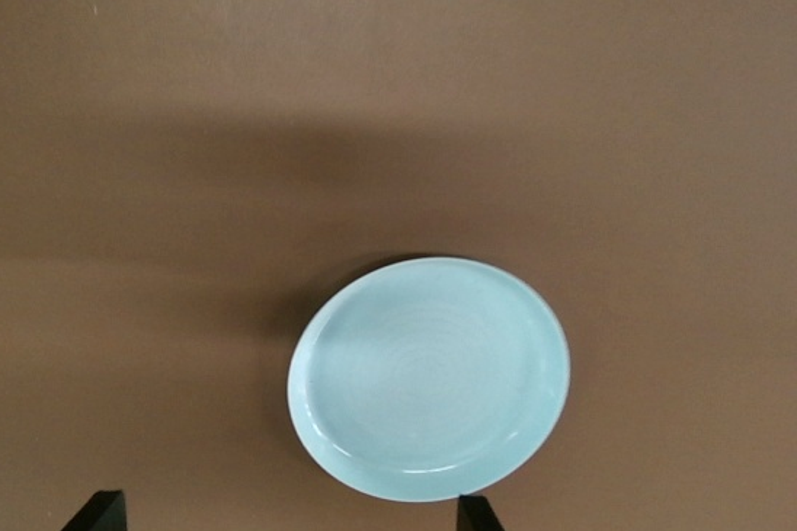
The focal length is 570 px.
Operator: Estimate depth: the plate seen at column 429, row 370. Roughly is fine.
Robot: approximately 15 in
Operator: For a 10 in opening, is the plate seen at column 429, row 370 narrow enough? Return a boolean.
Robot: true
